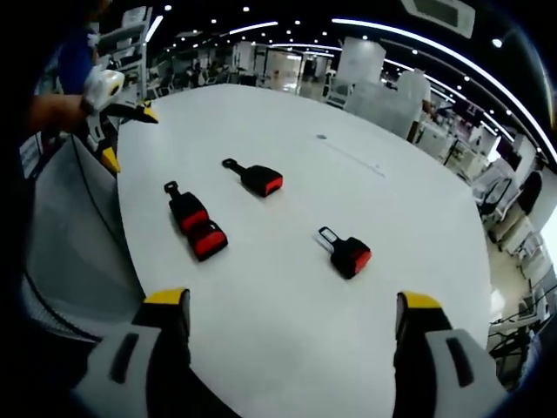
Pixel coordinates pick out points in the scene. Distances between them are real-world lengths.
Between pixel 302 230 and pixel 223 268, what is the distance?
0.441 ft

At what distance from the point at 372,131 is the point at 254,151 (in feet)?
2.18

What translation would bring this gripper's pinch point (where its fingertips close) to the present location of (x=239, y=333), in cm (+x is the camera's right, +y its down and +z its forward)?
(-5.4, 7.5, 4.6)

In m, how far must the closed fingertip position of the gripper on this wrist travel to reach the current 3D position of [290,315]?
0.09

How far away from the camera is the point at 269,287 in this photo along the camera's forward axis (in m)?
0.22

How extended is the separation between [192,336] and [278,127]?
0.63 metres

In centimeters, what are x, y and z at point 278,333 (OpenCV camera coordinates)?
(-0.6, 13.8, 17.8)

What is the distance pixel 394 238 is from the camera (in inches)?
11.88

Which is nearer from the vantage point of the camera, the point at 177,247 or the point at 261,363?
the point at 261,363

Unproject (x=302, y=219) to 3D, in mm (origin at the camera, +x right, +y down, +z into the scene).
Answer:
(30, 10, 307)

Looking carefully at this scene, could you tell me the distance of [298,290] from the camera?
0.22m

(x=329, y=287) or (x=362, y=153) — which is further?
(x=362, y=153)

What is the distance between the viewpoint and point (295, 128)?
0.61 metres

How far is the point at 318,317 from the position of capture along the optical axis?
196 millimetres

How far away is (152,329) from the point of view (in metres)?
0.05

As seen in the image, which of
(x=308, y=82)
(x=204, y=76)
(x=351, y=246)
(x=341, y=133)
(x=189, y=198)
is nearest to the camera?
(x=351, y=246)

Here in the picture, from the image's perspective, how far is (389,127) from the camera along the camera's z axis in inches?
35.91

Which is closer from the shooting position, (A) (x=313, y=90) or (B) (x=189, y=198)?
(B) (x=189, y=198)

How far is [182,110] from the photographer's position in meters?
0.74

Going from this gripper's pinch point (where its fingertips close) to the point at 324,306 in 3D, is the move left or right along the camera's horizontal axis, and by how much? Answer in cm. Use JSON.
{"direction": "right", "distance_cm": 4.6}

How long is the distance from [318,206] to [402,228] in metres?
0.19

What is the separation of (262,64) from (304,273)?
18.653 ft

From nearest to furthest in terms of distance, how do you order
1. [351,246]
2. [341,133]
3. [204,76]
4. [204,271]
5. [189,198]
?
[204,271]
[351,246]
[189,198]
[341,133]
[204,76]

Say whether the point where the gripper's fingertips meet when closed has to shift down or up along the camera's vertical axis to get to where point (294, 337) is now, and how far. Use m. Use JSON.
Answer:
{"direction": "down", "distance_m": 0.081}

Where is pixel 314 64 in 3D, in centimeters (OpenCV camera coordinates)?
(85.2, -418.6, 387.8)

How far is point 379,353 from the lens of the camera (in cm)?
16.0

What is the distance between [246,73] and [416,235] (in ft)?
18.56
